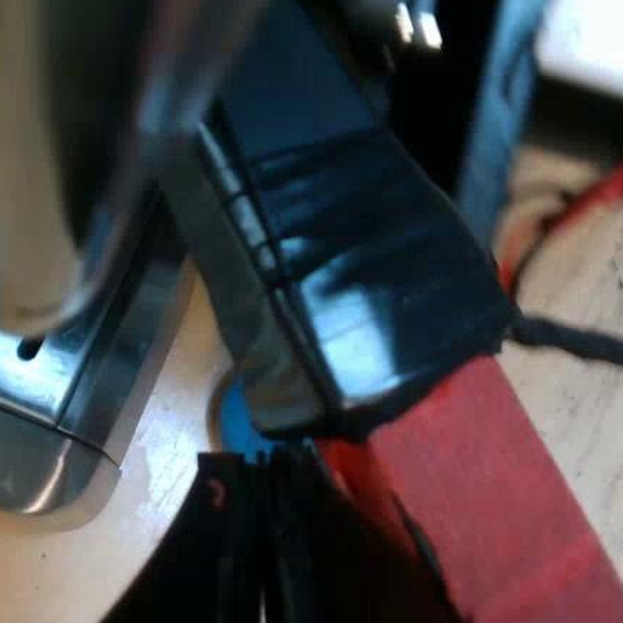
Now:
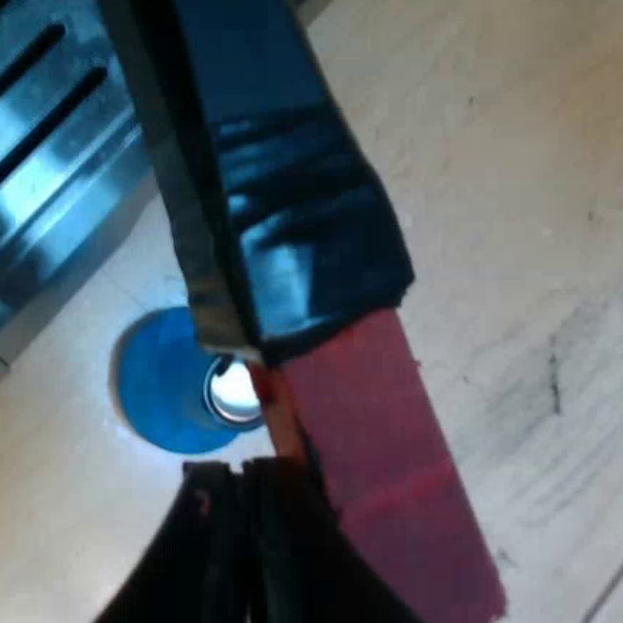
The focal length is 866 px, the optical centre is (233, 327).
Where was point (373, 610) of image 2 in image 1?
on the gripper
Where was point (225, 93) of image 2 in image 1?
moved
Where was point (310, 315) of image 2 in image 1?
moved
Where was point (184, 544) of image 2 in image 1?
on the gripper
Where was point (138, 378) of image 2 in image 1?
[244, 442]
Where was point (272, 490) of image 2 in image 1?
on the gripper
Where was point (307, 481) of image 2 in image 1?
on the gripper
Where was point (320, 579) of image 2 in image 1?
on the gripper
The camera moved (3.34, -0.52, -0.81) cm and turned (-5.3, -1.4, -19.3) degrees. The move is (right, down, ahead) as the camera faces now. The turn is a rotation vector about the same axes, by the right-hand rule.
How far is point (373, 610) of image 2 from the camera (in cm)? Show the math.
In image 1: it moves with the camera, so can't triangulate
Depth by eye ≈ 7.8 cm
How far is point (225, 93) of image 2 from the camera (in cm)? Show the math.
In image 1: it moved, so can't triangulate
Depth by eye ≈ 10.9 cm
